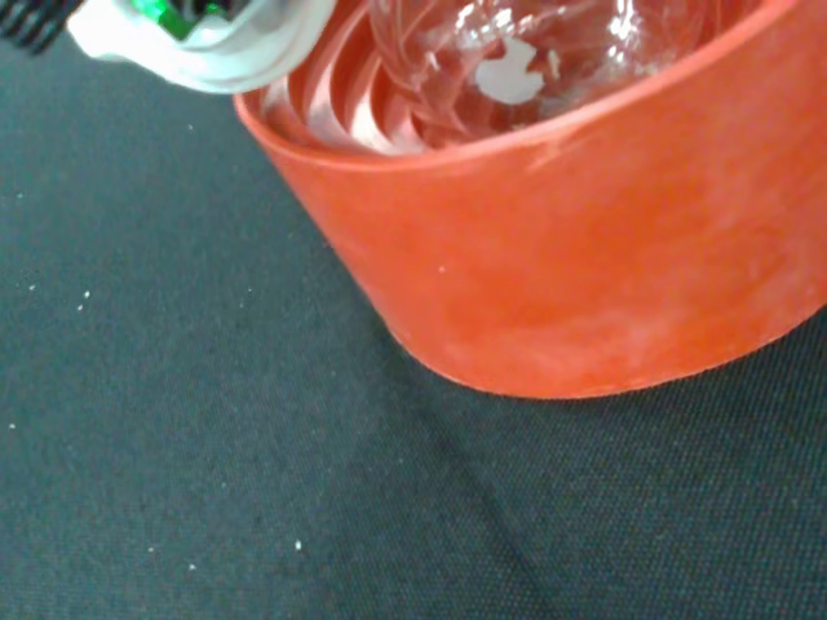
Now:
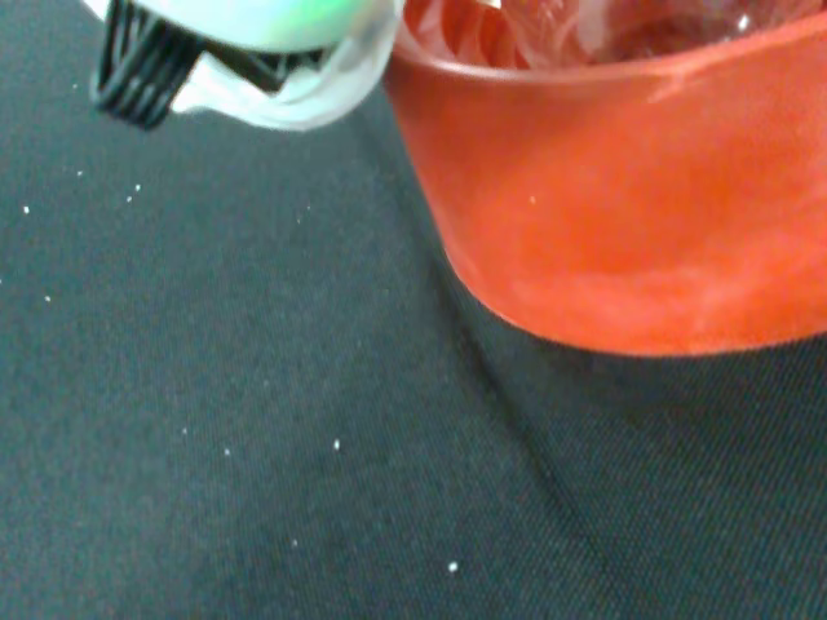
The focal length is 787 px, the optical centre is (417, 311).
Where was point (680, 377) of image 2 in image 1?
[631, 416]
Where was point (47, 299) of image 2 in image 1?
[11, 426]
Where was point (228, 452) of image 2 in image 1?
[193, 567]
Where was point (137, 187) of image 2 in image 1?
[87, 294]
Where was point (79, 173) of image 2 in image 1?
[31, 287]
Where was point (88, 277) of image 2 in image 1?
[46, 396]
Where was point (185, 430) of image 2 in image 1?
[151, 548]
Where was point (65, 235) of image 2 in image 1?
[20, 356]
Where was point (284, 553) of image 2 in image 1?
out of view
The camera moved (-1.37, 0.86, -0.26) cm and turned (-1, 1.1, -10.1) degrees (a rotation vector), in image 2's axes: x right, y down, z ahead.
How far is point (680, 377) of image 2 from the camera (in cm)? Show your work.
Same point in image 1: (631, 416)
Lens distortion: small
With the camera's turn undone = (631, 416) rotated by (1, -1.1, 10.1) degrees = (594, 436)
Parallax in x = 594 − 680 = -86 px
Pixels from centre = 594 − 417 = 177 px
Depth = (focal length × move right − pixels from centre × move ahead) / parallax = (787 × (-1.37) − 177 × (-0.26)) / (-86) = (-1078.19 − (-46.02)) / (-86) = -1032.17 / (-86) = 12.0 cm
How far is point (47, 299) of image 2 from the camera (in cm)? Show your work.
Same point in image 1: (11, 426)
Lens distortion: small
With the camera's turn undone = (11, 426) rotated by (1, -1.1, 10.1) degrees = (-20, 338)
Parallax in x = -20 − 47 = -67 px
Pixels from centre = -20 − 417 = -437 px
Depth = (focal length × move right − pixels from centre × move ahead) / parallax = (787 × (-1.37) − (-437) × (-0.26)) / (-67) = (-1078.19 − 113.62) / (-67) = -1191.81 / (-67) = 17.8 cm
